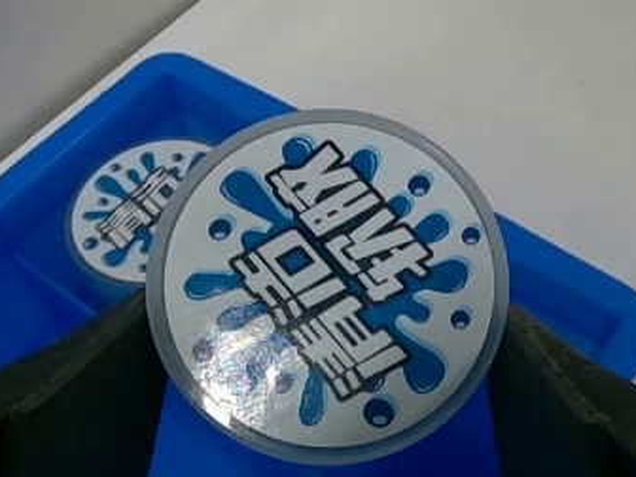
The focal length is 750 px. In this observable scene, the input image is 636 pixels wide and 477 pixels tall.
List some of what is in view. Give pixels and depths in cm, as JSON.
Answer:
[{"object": "blue tray", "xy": [585, 313], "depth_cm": 21.2}, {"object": "round blue-and-white patterned roll", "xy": [330, 282], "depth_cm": 12.8}]

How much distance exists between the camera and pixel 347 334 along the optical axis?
125 millimetres

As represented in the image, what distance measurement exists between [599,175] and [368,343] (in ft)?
0.811

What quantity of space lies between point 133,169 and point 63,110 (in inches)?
6.28

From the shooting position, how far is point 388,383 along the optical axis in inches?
4.82

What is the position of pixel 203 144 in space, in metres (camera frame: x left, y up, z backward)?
(0.040, 0.033, -0.262)

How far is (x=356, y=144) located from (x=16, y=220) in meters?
0.158

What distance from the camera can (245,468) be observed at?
0.265 metres

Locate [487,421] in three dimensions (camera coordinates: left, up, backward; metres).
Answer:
(-0.062, -0.067, -0.270)

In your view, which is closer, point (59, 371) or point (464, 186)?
point (59, 371)

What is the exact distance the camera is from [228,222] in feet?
0.428

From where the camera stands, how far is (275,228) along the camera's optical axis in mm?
130

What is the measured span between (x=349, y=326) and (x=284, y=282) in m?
0.013

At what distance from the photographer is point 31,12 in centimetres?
34.9

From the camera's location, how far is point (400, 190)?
0.432 ft

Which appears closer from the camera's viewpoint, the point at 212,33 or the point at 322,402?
the point at 322,402

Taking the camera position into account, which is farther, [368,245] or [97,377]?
[368,245]

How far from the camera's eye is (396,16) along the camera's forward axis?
40.8cm
